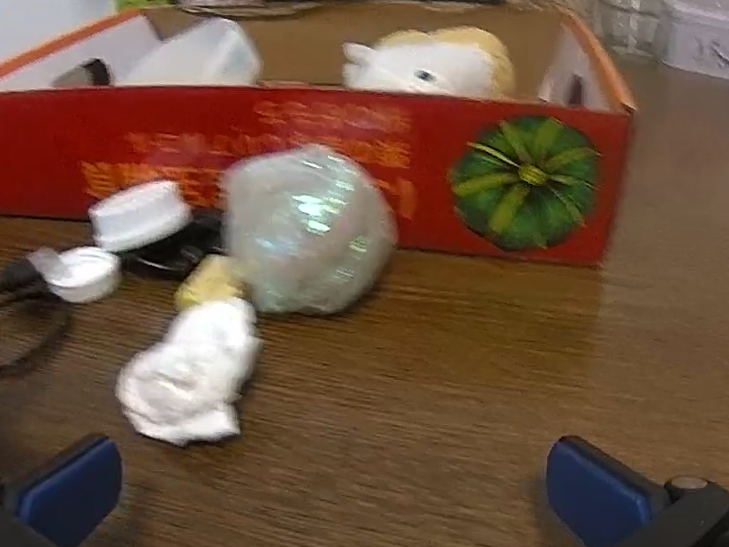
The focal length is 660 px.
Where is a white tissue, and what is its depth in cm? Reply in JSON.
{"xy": [180, 386], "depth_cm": 19.1}
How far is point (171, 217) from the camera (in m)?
0.271
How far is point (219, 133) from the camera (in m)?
0.272
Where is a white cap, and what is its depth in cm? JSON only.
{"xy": [150, 210], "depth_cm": 26.8}
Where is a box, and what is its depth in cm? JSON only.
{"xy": [499, 178], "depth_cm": 25.7}
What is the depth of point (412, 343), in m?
0.236
